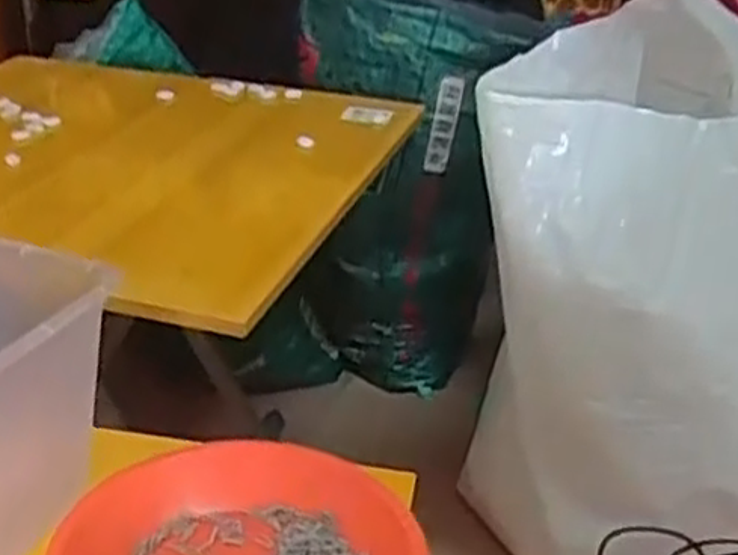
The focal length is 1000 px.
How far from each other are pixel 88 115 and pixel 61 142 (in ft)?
0.286

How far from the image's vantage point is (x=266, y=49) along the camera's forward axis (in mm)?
1417

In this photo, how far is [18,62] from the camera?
54.15 inches

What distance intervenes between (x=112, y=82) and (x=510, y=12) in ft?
1.753

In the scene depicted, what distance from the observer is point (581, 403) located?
100.1 centimetres

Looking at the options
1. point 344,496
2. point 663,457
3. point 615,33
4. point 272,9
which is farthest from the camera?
point 272,9

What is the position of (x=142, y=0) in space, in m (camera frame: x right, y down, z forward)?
(-0.310, -0.377, 1.375)

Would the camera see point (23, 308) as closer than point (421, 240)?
Yes

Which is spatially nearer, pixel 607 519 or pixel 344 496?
pixel 344 496

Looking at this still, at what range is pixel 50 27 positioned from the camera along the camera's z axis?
4.493 ft

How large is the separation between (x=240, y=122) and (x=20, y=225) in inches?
21.01

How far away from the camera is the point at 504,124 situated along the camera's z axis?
0.891m

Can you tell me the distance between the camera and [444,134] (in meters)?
1.300

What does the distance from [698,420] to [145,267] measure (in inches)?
37.05

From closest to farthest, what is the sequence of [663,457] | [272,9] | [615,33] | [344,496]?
[344,496] < [615,33] < [663,457] < [272,9]

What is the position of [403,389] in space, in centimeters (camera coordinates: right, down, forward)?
(5.4, 17.6, 155.1)

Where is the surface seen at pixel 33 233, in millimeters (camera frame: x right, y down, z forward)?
(-549, -73, 1613)

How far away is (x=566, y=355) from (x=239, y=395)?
18.46 inches

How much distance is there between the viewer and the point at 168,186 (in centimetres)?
146.8

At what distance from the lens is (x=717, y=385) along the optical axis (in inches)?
38.67

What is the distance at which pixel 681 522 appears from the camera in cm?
101.6

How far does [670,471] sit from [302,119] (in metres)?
0.585

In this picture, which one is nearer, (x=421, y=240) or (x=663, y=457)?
(x=663, y=457)
